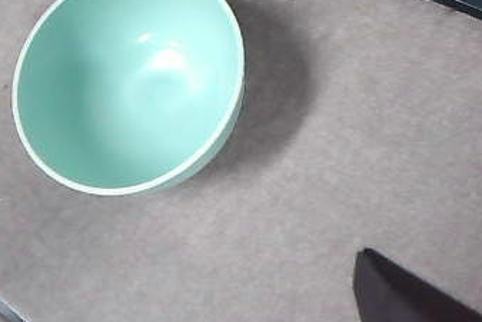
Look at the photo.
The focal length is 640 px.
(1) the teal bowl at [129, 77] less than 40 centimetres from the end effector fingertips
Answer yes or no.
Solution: yes
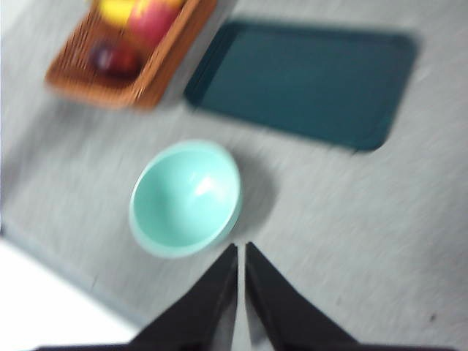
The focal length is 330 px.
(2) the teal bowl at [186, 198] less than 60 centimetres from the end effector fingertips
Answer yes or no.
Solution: yes
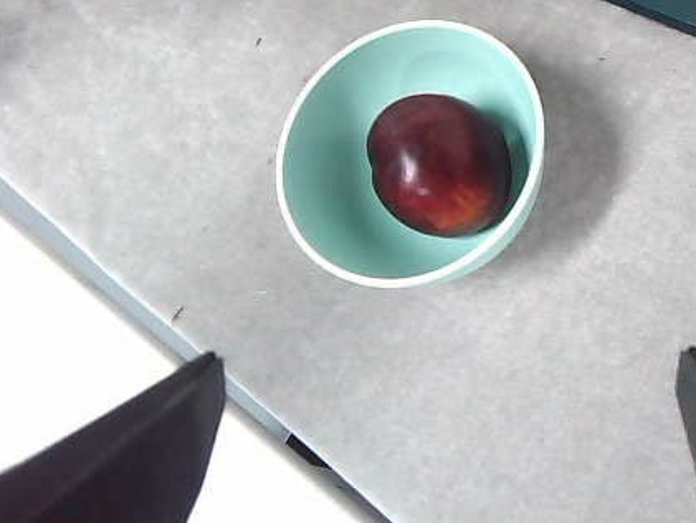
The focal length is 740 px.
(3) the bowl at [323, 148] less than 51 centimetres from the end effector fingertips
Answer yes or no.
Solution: yes
